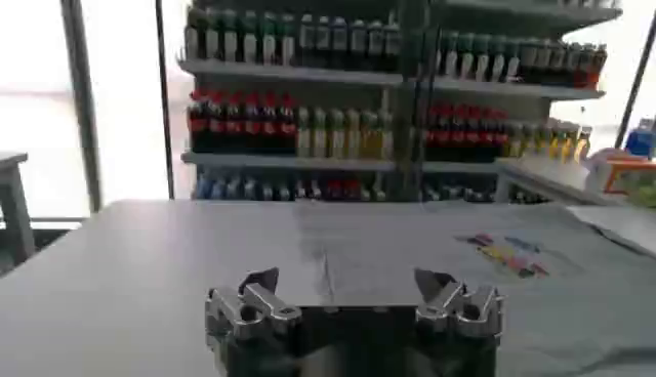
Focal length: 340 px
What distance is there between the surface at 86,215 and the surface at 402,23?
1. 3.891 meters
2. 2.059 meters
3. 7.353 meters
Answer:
2.
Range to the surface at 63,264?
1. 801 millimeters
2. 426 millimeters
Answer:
2.
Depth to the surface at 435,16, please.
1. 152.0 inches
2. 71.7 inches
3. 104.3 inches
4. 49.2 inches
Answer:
4.
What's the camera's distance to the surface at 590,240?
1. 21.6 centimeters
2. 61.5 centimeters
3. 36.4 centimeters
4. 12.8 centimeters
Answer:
2.
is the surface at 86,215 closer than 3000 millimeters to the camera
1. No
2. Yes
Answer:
2.
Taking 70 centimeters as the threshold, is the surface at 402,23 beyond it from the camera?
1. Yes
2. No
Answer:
1.
